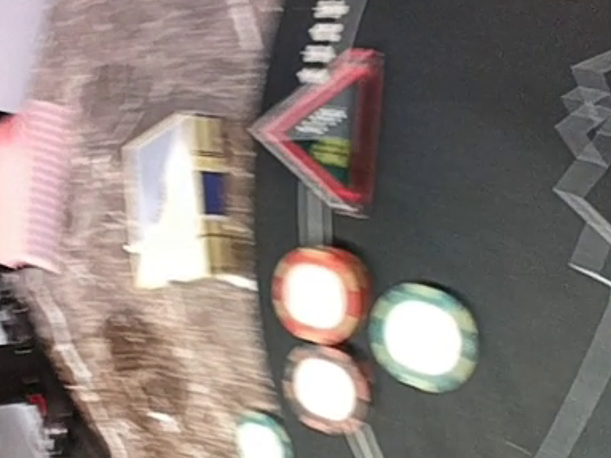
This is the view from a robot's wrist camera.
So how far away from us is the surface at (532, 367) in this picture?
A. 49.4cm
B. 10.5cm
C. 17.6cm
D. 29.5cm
C
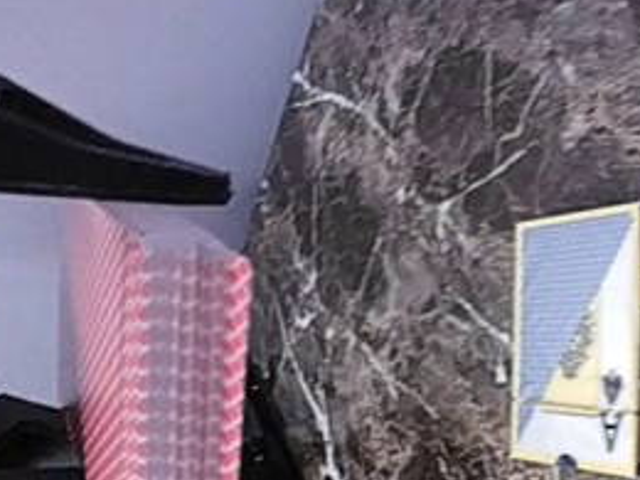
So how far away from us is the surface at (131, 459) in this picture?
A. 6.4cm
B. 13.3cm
B
